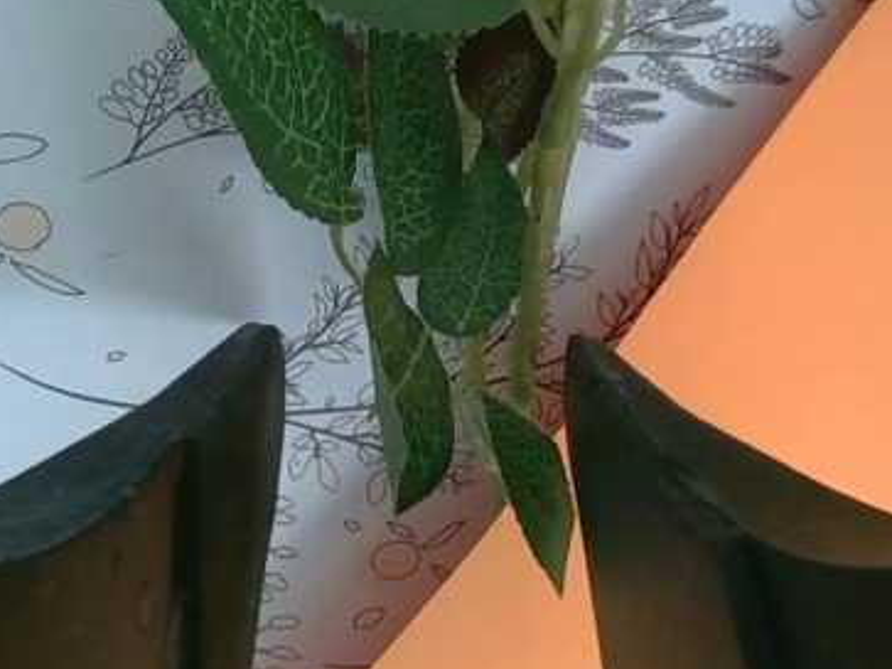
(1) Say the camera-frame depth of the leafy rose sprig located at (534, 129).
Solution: 5.2 inches
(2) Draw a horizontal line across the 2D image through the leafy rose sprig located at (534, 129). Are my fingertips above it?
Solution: No
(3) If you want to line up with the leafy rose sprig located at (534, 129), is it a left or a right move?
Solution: Right
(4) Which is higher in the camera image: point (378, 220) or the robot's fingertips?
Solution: Point (378, 220)
